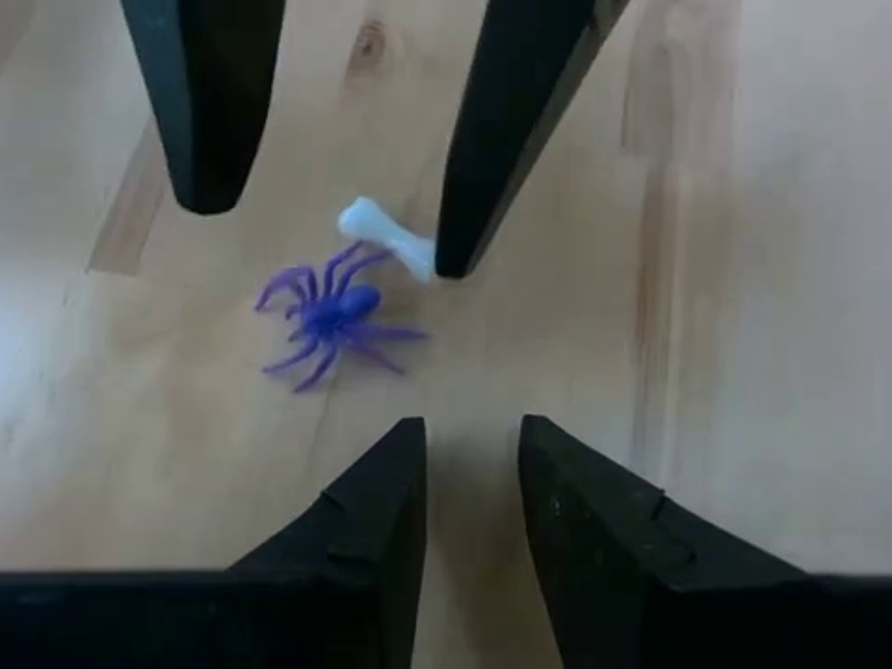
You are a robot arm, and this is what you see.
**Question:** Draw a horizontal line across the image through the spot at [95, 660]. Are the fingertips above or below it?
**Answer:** above

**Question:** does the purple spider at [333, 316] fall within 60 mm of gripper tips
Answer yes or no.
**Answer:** yes

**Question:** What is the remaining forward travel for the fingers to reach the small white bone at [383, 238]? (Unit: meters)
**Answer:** 0.029 m

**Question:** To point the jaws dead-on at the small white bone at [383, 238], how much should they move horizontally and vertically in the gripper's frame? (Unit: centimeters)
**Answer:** 1.8 cm left, then 3.2 cm up

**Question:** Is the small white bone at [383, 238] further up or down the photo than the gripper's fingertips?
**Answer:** up

